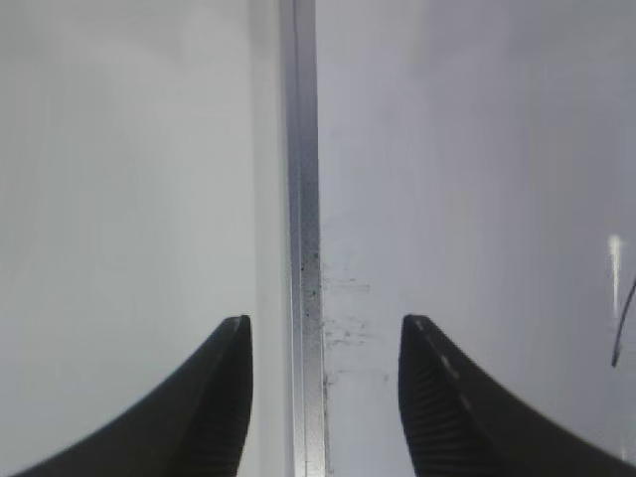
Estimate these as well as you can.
- How far left/right must the TCP travel to sit in line with the thin black stroke?
Options: left by 18.4 cm | right by 18.4 cm
- right by 18.4 cm
